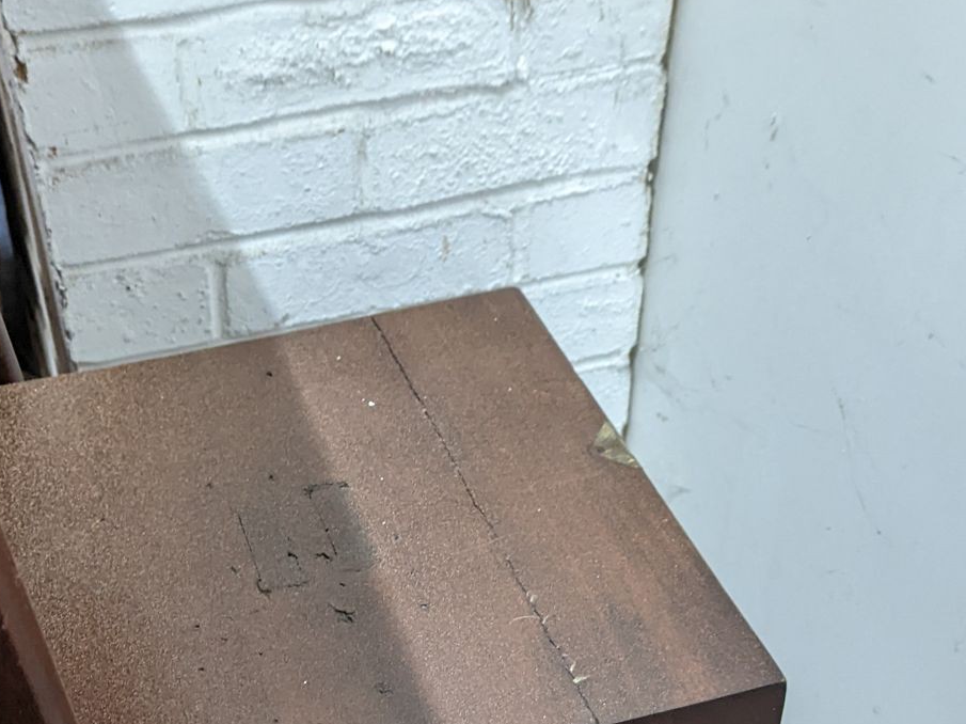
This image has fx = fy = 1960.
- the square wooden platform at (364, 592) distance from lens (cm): 81.2
